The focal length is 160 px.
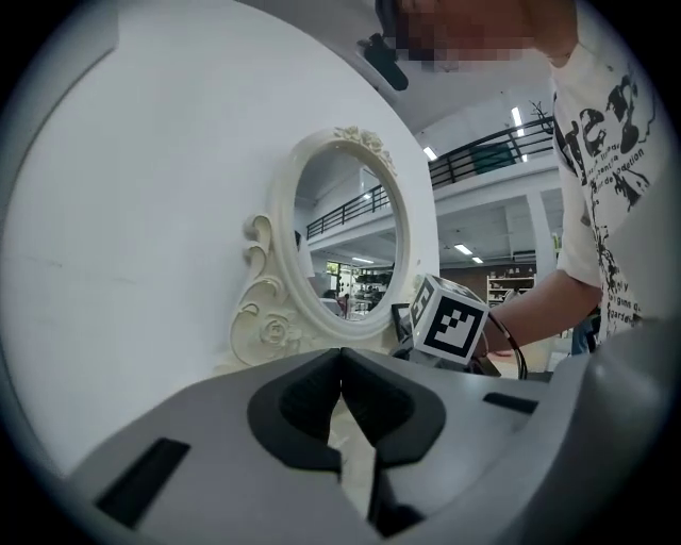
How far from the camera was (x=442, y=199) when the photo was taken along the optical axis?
122.84 inches

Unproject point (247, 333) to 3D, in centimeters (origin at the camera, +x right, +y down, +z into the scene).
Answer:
(-18.8, 12.6, 27.9)

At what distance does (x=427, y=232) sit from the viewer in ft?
2.69

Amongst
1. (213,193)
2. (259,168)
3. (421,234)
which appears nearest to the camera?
(213,193)

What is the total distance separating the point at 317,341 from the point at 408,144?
48.99 inches

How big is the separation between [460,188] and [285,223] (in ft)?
12.64

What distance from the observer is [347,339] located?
411 mm

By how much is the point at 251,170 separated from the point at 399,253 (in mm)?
597

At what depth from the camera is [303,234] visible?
1.295 ft

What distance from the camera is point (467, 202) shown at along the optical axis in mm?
2651

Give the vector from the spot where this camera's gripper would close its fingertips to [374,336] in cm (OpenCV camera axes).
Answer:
(9.1, 15.7, 36.6)

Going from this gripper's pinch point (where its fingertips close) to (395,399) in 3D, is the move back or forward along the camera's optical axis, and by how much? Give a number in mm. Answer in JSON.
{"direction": "back", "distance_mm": 52}

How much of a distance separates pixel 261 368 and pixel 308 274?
0.32 metres

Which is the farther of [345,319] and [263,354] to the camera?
[345,319]

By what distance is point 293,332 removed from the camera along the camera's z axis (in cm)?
33.7

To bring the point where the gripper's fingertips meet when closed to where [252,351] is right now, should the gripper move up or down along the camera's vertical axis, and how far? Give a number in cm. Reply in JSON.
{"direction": "down", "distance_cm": 11.3}

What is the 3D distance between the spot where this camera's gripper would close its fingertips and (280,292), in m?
0.25

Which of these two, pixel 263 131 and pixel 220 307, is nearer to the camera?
pixel 220 307

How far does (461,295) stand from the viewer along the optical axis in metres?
0.14

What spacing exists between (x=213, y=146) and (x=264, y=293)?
0.39 metres

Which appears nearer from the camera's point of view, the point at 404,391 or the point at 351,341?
the point at 404,391

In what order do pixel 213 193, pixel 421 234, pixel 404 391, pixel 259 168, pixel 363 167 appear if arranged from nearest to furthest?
pixel 404 391, pixel 213 193, pixel 259 168, pixel 363 167, pixel 421 234

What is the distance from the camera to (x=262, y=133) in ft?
1.11

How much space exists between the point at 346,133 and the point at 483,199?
3.43 meters

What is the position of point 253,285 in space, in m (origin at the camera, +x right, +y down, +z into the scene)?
(-0.175, 0.031, 0.294)

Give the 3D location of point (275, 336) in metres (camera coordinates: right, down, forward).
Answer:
(-0.134, 0.134, 0.293)

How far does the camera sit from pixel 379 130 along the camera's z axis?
0.64 metres
